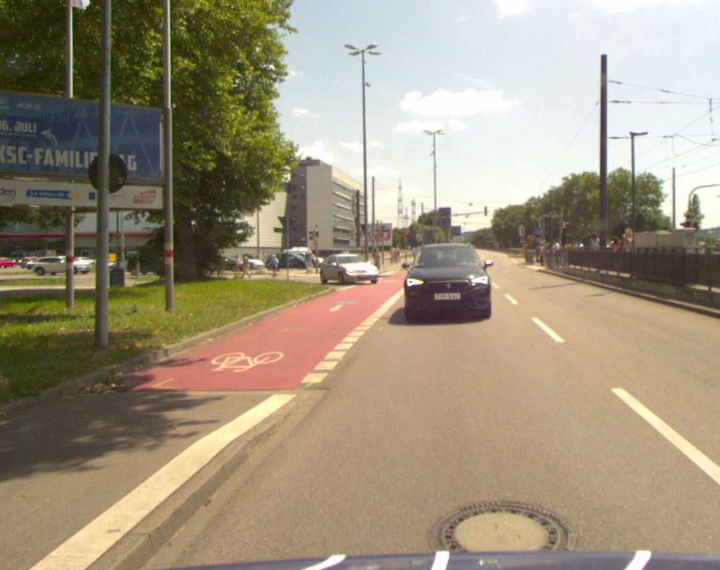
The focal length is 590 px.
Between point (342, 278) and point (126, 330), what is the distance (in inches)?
645

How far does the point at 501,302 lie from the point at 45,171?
11.3 meters

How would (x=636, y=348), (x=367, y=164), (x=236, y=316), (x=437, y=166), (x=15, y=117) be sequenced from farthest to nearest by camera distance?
(x=437, y=166) > (x=367, y=164) > (x=236, y=316) > (x=15, y=117) > (x=636, y=348)

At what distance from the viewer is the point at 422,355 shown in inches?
354

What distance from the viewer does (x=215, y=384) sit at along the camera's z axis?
7.96 meters

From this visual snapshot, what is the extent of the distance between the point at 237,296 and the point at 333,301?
289cm

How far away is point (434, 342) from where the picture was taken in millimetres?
10309

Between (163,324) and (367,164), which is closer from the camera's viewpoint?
(163,324)

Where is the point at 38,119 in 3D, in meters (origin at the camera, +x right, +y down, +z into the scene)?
(-5.90, -3.12, 11.97)

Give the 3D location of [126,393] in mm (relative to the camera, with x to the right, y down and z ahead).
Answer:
(-2761, 1292, 7792)

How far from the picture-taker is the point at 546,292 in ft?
62.5

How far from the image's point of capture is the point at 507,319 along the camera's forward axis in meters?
13.1

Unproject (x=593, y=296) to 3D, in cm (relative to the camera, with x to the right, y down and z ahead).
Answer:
(720, 34, 1740)

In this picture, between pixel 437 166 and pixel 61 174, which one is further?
pixel 437 166

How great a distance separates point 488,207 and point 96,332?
6327 cm

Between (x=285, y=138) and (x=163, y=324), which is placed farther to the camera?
(x=285, y=138)

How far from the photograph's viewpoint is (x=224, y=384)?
8.03 m

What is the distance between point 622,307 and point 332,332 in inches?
292

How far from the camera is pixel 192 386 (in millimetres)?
7932

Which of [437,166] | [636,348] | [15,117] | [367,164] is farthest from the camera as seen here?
[437,166]

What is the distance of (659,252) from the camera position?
15.2 metres

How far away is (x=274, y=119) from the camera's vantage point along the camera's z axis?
105 ft

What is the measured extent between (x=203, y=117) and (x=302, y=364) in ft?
47.1
